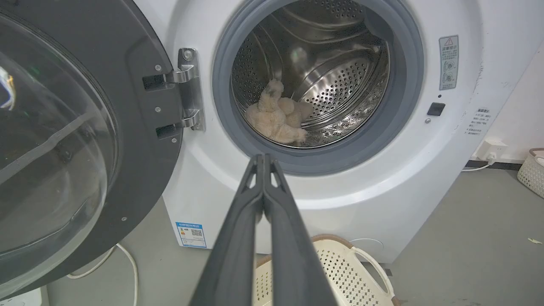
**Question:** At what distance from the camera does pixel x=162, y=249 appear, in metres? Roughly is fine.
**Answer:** I'd say 0.60 m.

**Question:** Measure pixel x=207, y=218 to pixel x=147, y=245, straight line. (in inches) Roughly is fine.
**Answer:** Close to 10 in.

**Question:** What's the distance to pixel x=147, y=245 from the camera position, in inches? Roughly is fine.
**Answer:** About 24 in from the camera.

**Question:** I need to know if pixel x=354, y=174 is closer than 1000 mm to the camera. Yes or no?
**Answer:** Yes.

